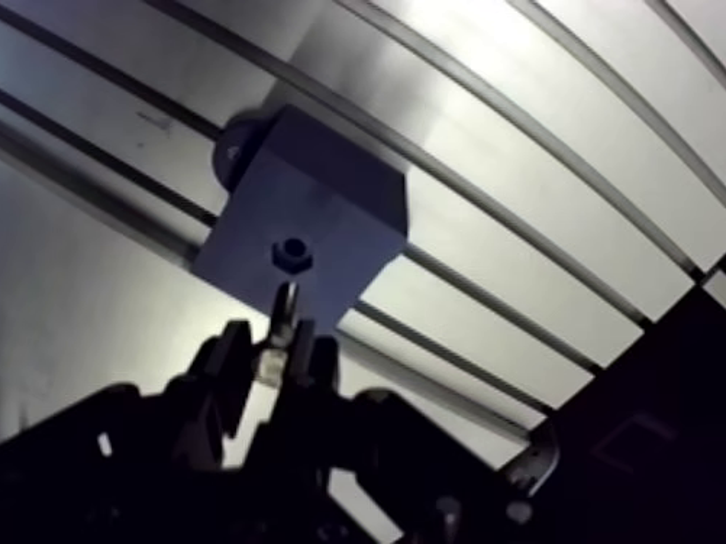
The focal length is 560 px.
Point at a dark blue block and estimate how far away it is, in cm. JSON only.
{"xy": [315, 206], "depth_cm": 23.2}
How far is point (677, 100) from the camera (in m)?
0.26
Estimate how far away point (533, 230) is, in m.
0.32
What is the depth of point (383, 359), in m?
0.37
